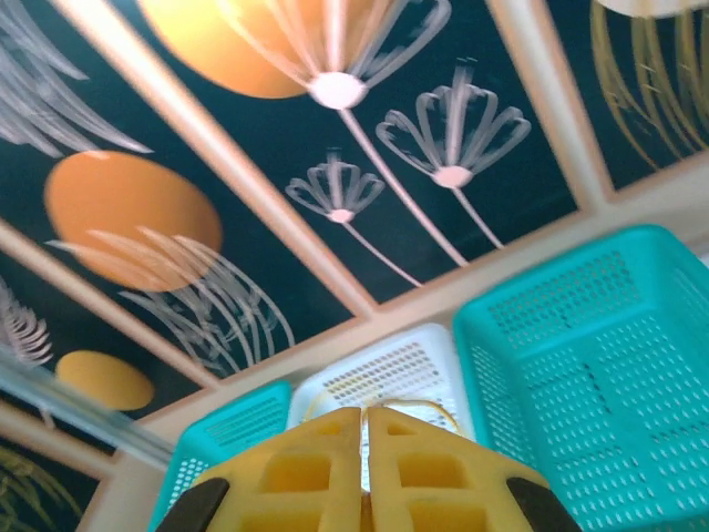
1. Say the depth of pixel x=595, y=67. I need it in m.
0.452m
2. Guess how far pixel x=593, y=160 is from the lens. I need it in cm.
51.7cm
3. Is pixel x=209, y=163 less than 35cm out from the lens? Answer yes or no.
no
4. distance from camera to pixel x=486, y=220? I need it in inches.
22.6in
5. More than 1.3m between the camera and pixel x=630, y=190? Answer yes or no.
no
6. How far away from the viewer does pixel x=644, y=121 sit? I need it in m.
0.486m
